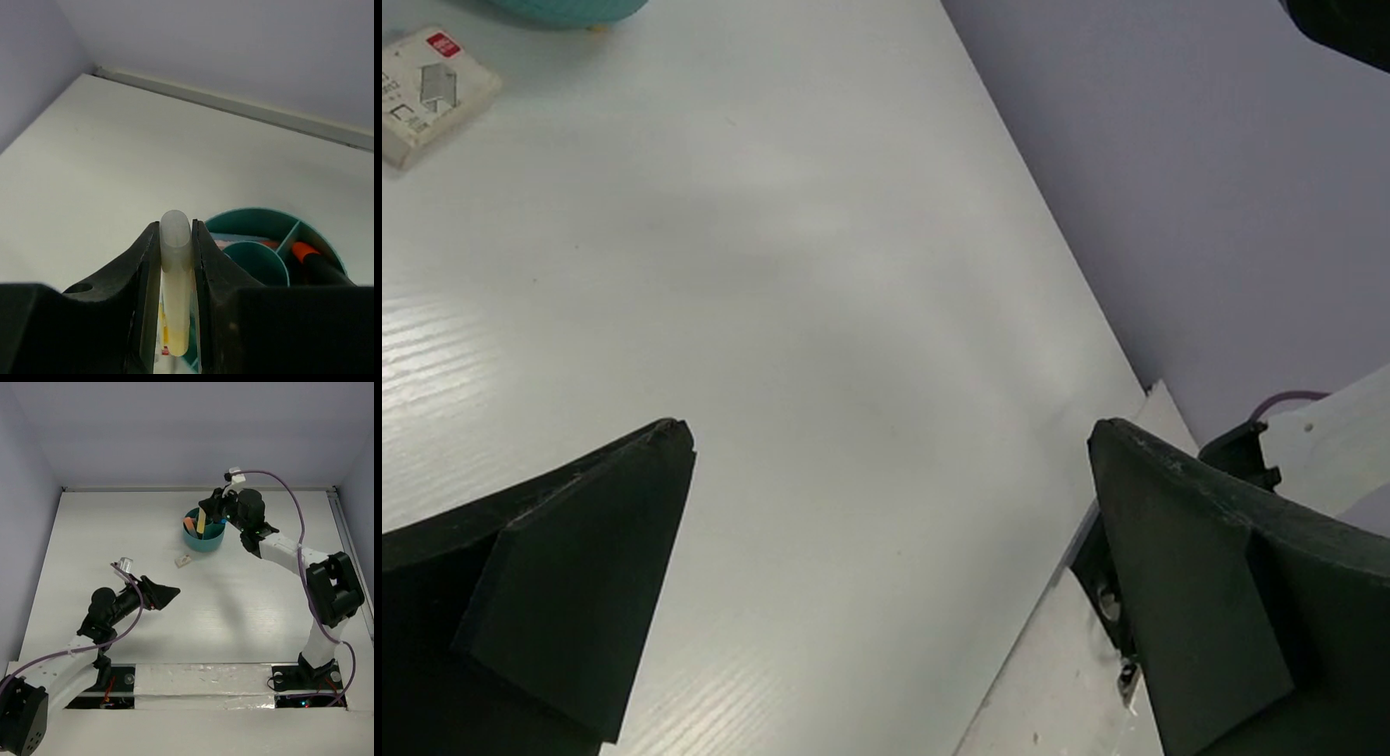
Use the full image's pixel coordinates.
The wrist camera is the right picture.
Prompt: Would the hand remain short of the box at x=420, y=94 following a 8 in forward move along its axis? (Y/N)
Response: N

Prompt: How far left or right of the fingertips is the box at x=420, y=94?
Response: Best guess: 0.169 m left.

